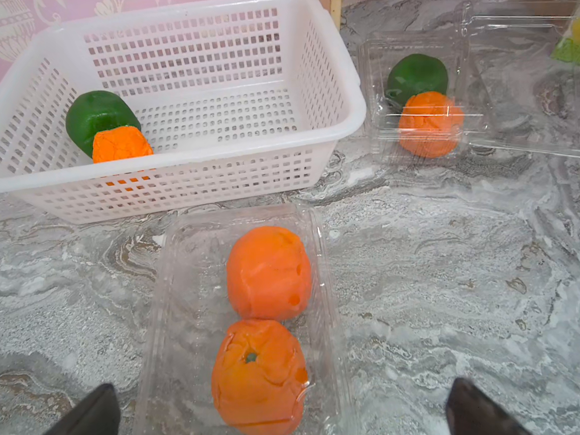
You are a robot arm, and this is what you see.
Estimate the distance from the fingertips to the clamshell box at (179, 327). roughly 0.227 m
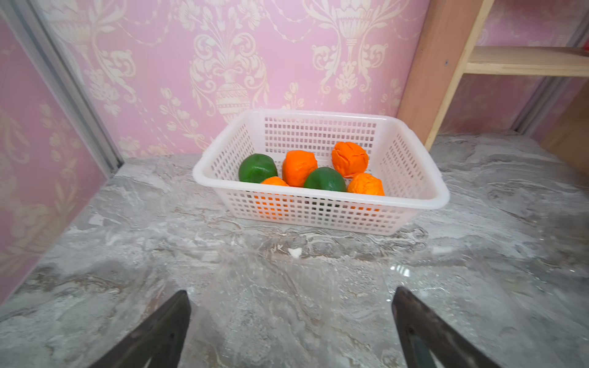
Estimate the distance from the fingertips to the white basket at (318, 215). roughly 0.226 m
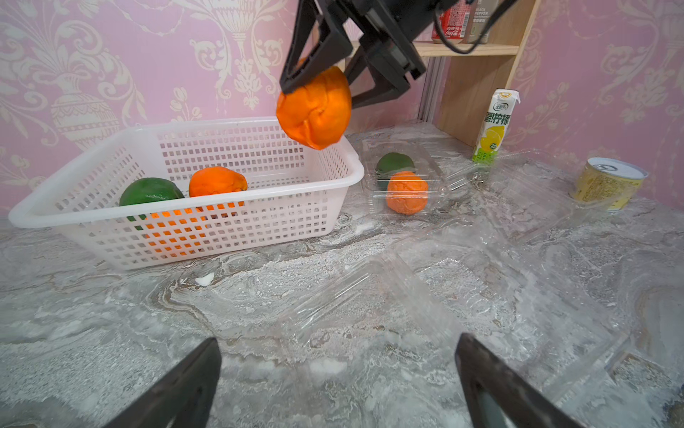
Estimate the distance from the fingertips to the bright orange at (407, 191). roughly 0.300 m
